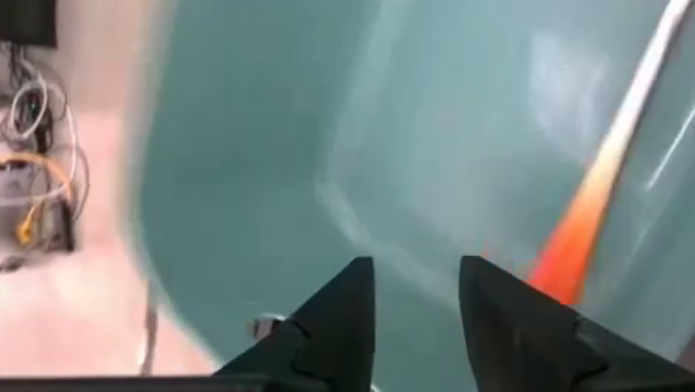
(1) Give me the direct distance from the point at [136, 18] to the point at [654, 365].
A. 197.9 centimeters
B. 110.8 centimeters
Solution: A.
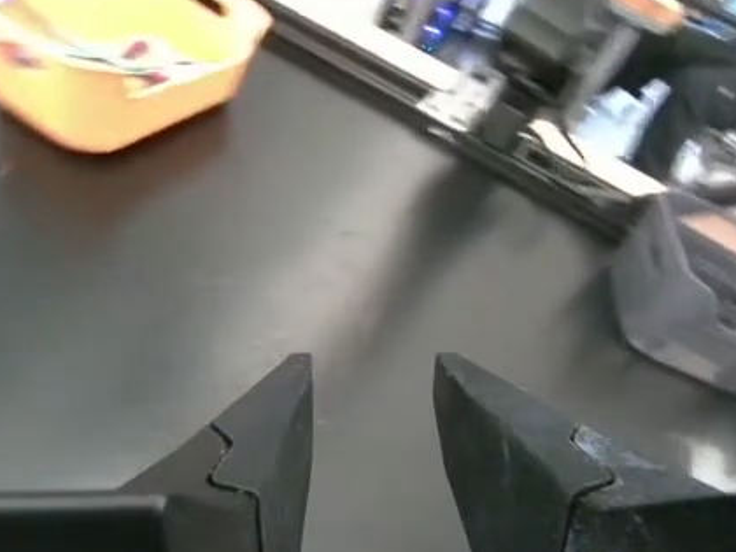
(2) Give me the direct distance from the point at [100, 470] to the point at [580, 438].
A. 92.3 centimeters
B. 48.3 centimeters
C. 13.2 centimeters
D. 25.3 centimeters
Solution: D.
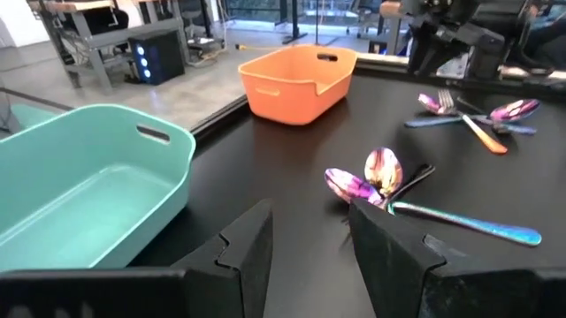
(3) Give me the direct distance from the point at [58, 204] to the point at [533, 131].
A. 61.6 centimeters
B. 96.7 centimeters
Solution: A.
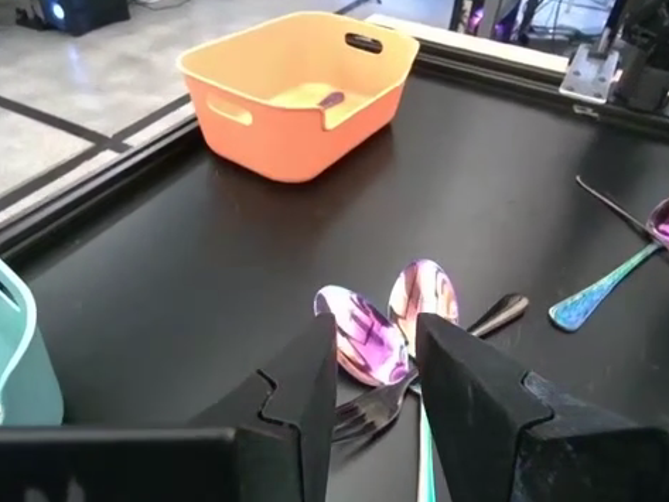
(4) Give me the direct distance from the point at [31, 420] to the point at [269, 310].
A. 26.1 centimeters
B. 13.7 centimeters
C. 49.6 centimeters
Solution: B.
